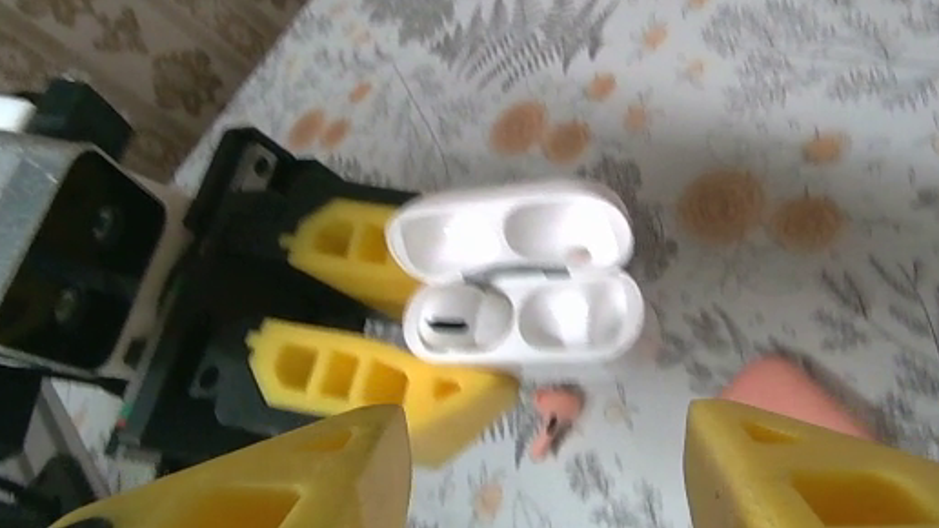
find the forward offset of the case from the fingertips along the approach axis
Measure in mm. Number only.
70
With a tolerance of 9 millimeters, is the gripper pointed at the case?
nope
